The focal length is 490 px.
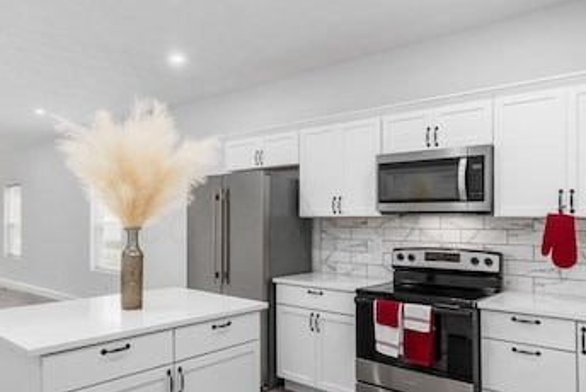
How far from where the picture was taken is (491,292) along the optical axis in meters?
3.17

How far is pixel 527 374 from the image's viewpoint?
2737mm

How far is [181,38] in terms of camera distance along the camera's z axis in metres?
3.66

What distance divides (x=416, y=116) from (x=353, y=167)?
57 centimetres

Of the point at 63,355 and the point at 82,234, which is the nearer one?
the point at 63,355

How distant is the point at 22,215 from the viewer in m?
8.41

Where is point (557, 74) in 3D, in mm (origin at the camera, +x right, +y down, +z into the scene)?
(1590, -728, 3240)

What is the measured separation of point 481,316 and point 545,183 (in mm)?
841

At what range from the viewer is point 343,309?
347 centimetres

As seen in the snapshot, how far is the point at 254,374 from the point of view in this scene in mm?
2668

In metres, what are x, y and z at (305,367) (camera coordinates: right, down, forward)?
(0.08, 1.29, 3.66)

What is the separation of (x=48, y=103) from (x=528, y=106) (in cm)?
470

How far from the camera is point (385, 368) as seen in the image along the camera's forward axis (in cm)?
311

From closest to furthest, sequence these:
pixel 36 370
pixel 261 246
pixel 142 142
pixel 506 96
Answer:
pixel 36 370, pixel 142 142, pixel 506 96, pixel 261 246

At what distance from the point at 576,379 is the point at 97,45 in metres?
3.75

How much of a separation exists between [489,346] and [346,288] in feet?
3.15

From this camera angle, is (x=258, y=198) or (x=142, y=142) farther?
(x=258, y=198)

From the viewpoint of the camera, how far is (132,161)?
7.47 ft

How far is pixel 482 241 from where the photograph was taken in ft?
11.3

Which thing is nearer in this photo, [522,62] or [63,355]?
[63,355]

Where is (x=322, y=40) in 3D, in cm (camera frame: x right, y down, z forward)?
(20, -114, 377)

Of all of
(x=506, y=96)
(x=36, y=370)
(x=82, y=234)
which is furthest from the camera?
(x=82, y=234)

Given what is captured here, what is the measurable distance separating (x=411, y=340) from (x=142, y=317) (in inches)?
63.5
